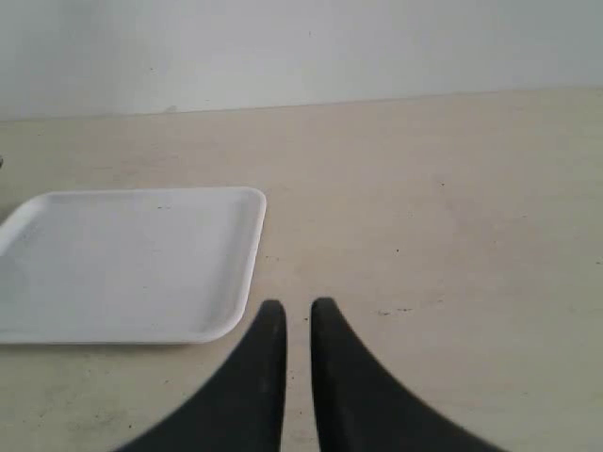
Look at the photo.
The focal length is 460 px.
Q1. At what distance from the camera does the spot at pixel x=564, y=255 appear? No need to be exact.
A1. It's roughly 15 in from the lens.

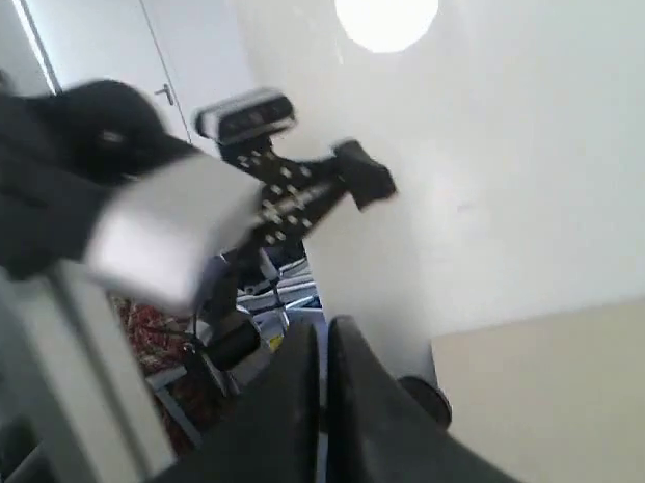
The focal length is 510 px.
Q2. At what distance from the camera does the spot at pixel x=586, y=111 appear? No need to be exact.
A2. It's roughly 32 in from the lens.

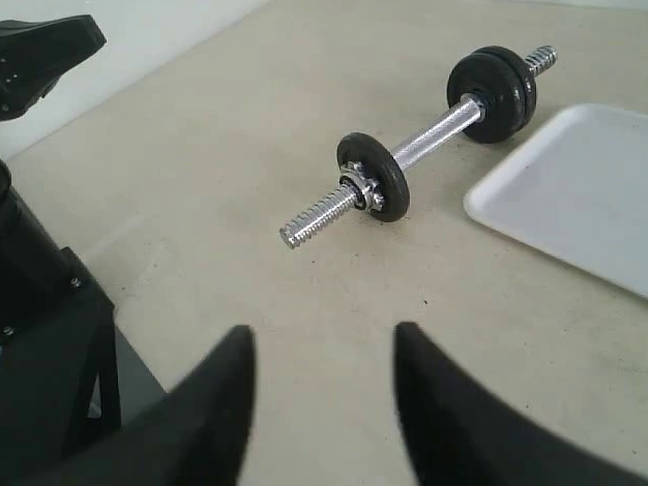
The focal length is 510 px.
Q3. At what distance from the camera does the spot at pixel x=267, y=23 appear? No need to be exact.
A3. It's roughly 38 in from the lens.

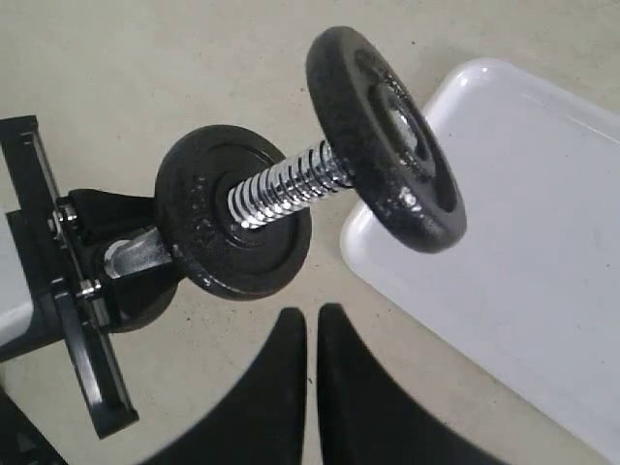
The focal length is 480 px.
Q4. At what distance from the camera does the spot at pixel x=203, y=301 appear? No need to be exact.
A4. It's roughly 16 in from the lens.

